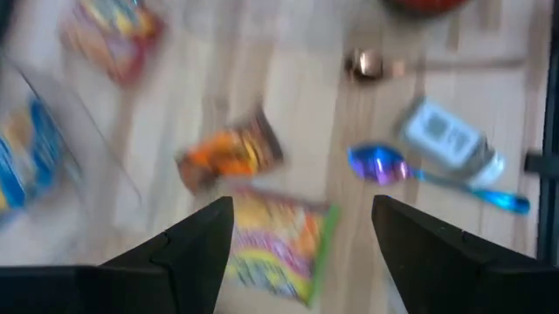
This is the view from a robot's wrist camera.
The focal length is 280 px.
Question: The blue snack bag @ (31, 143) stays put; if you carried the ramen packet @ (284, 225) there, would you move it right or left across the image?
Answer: Left.

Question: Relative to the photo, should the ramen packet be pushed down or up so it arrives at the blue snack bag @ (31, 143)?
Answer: Up.

